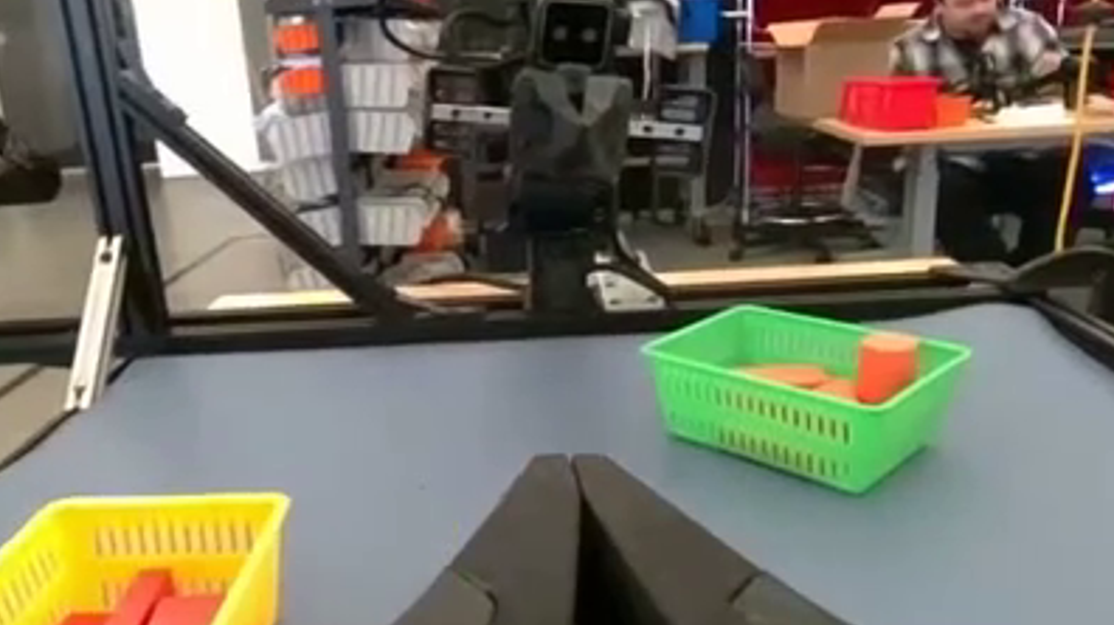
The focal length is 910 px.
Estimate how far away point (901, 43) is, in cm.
270.0
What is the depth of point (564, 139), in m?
0.521
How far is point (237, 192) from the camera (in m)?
0.725
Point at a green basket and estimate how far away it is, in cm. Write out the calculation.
Position in the image: (834, 440)
Edge pixels: (650, 369), (937, 424)
Size in the image = √((937 − 650)² + (424 − 369)²) = 292 px
True size ≈ 15.7 cm
Depth = focal length × true size / size in the image = 910 × 15.7 / 292 = 48.9 cm
